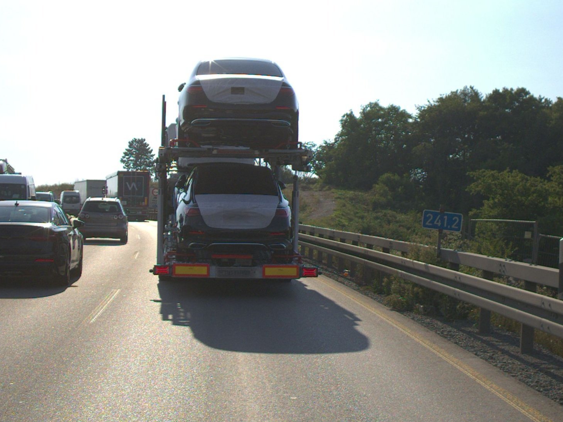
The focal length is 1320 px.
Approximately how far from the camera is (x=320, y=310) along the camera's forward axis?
18196 mm

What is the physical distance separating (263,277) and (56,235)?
3.57 metres

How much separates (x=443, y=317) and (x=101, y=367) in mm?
6921

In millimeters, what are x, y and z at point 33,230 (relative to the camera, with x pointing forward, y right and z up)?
(20874, -3932, -305)

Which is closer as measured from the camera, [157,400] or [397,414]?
[397,414]

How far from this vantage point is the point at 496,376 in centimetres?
1160

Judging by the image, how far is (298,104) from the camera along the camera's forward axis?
64.5 ft

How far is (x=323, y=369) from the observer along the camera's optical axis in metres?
11.8

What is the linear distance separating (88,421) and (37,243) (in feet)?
40.1

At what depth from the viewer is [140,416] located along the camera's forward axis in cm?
930

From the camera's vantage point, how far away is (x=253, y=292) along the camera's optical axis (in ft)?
65.1

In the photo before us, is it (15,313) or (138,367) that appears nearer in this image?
(138,367)

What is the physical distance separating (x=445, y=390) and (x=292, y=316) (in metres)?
6.67

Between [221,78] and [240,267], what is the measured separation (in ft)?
11.7

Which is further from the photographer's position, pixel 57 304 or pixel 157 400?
pixel 57 304

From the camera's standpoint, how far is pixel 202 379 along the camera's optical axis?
36.6ft

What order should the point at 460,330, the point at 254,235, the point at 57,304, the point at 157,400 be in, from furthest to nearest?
1. the point at 254,235
2. the point at 57,304
3. the point at 460,330
4. the point at 157,400

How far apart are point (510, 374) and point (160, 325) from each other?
5269 mm

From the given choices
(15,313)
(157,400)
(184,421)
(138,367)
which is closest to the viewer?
(184,421)

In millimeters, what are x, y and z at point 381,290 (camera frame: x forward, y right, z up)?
(22709, 1711, -1352)

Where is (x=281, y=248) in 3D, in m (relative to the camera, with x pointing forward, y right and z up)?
(19.75, -0.01, -0.57)

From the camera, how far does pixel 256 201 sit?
19.8 m

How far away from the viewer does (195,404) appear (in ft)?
31.9
